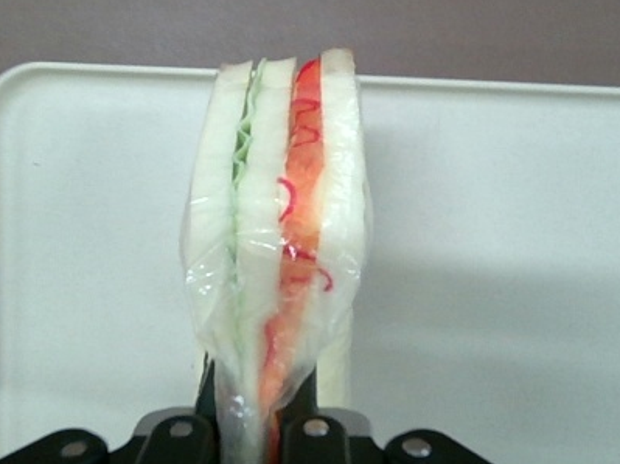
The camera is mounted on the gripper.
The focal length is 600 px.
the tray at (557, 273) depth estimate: 312 mm
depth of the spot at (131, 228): 317 mm
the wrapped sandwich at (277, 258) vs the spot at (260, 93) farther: the spot at (260, 93)
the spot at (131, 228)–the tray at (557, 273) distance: 222 mm
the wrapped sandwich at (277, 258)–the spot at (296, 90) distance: 54 mm
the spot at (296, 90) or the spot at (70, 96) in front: the spot at (296, 90)
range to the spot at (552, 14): 296 mm
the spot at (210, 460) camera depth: 116 mm
